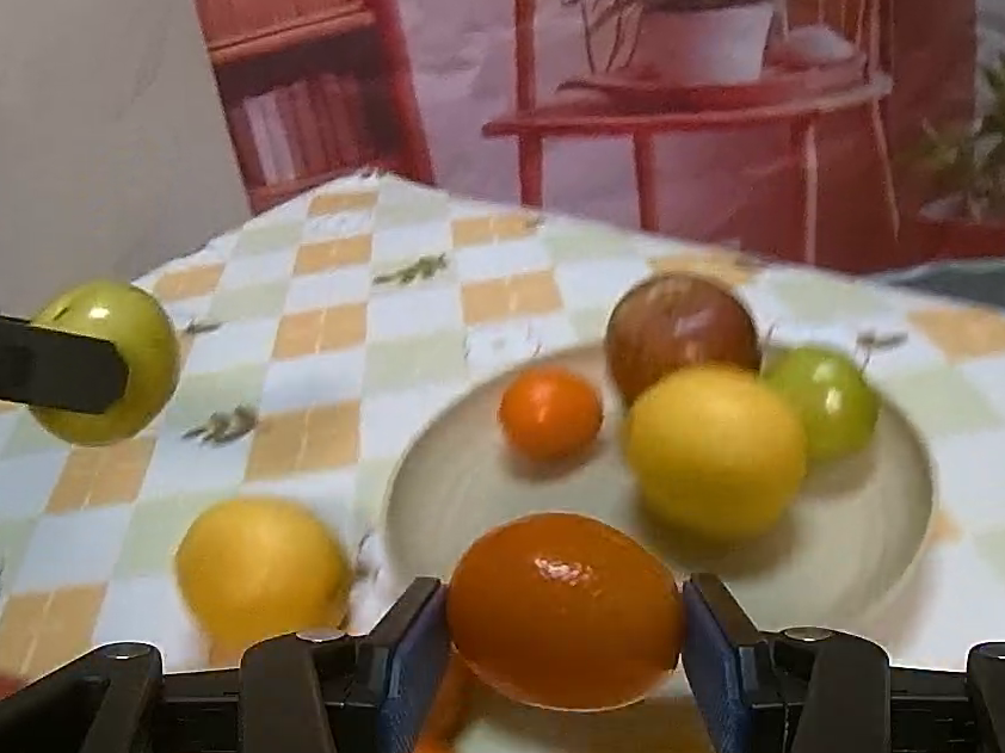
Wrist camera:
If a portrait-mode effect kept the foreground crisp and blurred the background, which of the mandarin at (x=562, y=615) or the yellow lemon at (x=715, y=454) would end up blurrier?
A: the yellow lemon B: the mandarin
A
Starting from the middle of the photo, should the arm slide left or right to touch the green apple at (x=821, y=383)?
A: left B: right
B
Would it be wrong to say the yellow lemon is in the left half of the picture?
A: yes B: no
A
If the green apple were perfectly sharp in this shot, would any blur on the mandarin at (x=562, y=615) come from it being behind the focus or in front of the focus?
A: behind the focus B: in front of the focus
B
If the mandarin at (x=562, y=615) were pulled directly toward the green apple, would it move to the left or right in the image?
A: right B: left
A
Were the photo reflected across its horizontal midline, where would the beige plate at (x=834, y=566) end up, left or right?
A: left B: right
B
